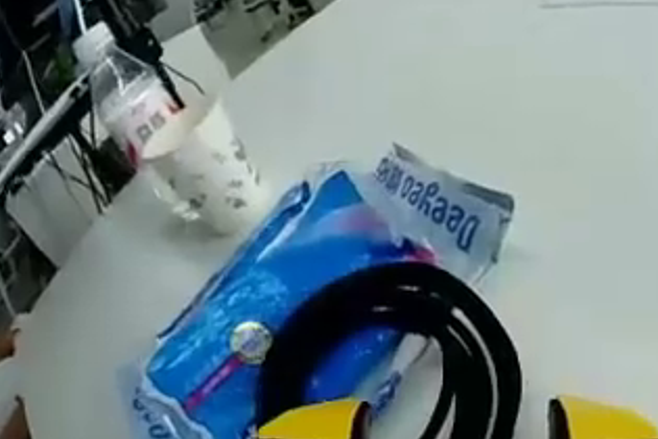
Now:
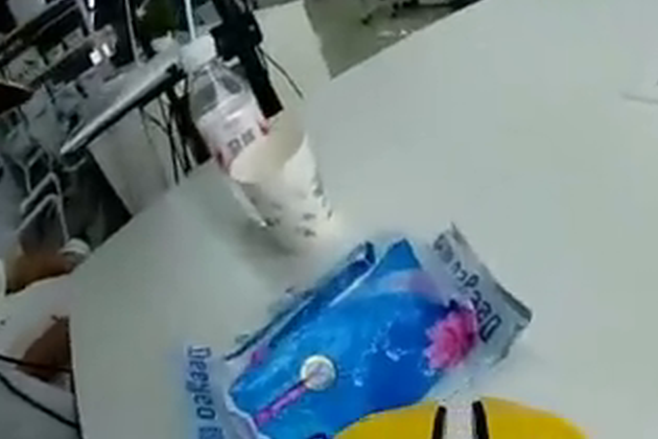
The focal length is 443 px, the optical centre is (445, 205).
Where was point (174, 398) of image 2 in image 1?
[126, 424]
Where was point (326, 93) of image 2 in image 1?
[237, 83]
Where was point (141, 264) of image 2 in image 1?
[76, 299]
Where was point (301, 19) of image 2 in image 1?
[201, 45]
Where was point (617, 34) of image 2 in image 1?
out of view
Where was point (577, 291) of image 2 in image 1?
[551, 176]
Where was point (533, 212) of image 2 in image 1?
[478, 119]
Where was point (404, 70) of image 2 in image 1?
[310, 44]
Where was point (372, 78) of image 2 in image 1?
[280, 60]
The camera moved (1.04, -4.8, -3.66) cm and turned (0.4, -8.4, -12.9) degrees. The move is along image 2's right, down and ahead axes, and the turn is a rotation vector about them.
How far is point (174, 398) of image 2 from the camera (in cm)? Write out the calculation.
Match in image 1: (126, 424)
Lens distortion: too large to triangulate
Estimated depth ~ 25.1 cm
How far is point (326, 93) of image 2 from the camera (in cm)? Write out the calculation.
Match in image 1: (237, 83)
Lens distortion: too large to triangulate
Estimated depth ~ 63.5 cm
